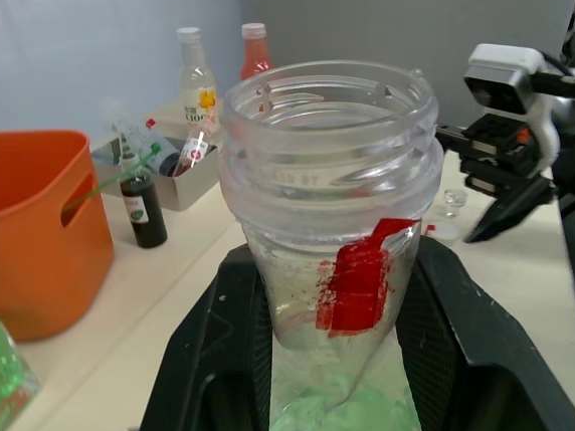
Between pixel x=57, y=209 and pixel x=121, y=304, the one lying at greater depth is pixel x=121, y=304.
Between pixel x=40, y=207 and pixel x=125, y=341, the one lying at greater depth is pixel x=125, y=341.
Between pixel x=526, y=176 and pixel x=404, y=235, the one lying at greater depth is pixel x=526, y=176.
